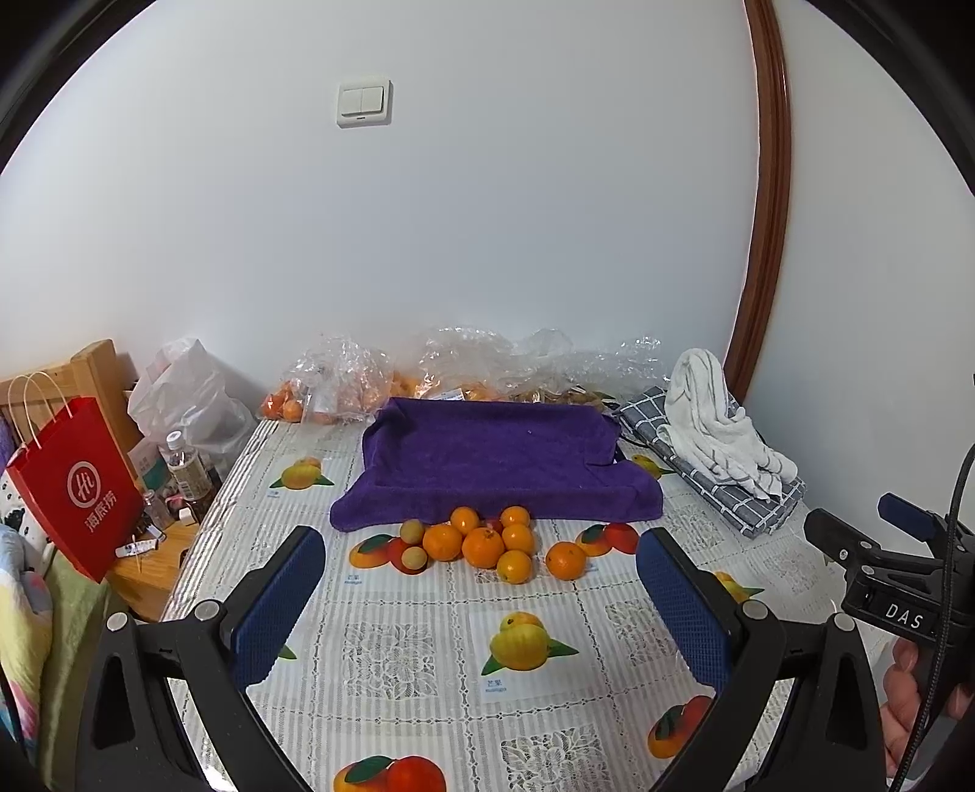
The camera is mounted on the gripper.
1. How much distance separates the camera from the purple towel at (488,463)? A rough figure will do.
51 cm
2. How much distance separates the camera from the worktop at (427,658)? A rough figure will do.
27 cm
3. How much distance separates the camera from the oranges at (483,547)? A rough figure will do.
35 cm
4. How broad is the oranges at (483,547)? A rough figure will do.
4 cm
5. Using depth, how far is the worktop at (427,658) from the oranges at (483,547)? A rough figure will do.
12 cm
